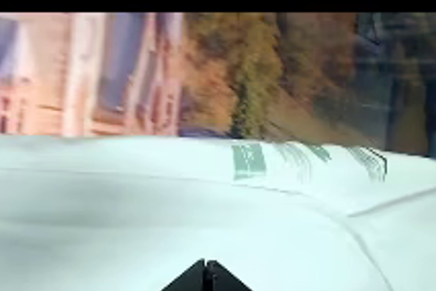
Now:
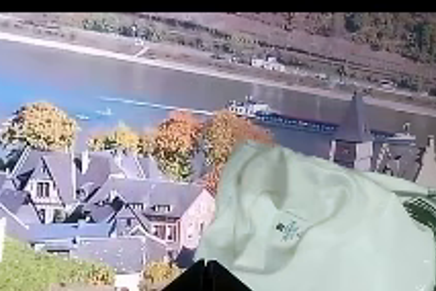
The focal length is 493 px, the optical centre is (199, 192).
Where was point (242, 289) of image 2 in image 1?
on the gripper
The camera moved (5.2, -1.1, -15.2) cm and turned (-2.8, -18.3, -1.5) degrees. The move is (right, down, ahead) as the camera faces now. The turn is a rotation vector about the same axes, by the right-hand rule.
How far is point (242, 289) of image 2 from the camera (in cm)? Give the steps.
Same point in image 1: it moves with the camera, so can't triangulate
Depth by eye ≈ 13.8 cm
